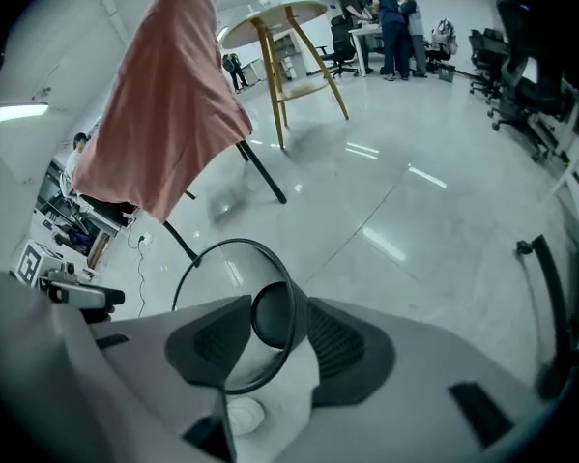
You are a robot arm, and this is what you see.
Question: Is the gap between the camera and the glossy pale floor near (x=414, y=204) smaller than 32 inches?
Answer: Yes

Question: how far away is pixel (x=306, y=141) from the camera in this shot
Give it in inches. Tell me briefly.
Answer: From the viewpoint of this photo, pixel (x=306, y=141) is 32.4 inches away.

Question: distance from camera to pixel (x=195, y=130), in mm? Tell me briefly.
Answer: The distance from the camera to pixel (x=195, y=130) is 314 millimetres.

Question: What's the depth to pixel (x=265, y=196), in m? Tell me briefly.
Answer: The z-distance from the camera to pixel (x=265, y=196) is 0.679 metres.

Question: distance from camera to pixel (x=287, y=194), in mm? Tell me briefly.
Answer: The depth of pixel (x=287, y=194) is 635 millimetres.

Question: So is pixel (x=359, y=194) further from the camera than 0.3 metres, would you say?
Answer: Yes

